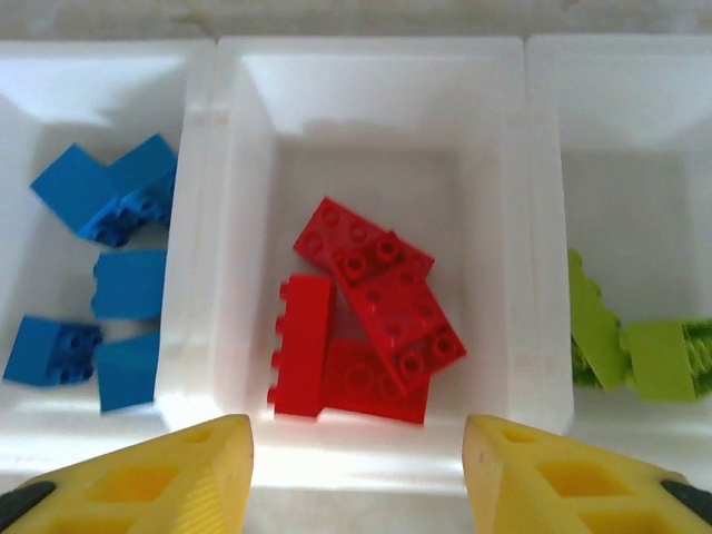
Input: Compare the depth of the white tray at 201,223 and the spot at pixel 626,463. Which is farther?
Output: The white tray at 201,223
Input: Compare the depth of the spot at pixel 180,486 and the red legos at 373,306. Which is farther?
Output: The red legos at 373,306
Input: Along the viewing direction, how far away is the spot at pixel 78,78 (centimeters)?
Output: 18.5cm
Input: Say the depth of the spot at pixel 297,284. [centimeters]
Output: 20.1cm
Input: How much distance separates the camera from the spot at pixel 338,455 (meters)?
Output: 0.176m
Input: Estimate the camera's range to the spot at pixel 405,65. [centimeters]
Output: 17.2cm
